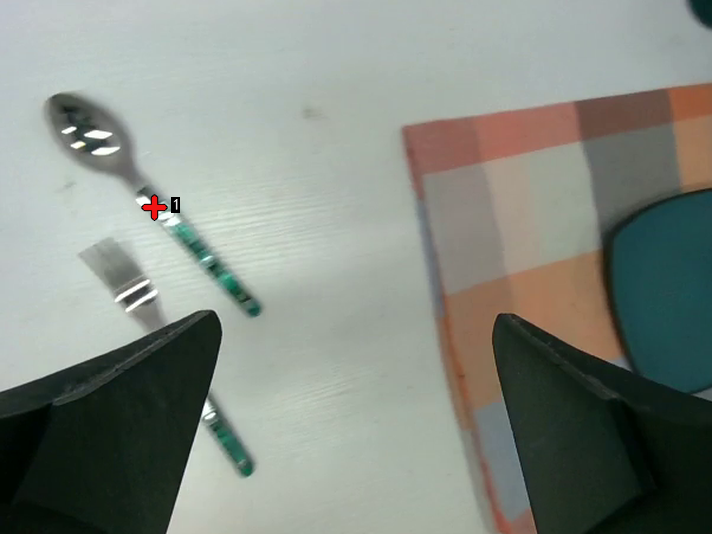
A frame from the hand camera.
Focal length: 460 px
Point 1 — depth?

14.0 inches

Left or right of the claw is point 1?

left

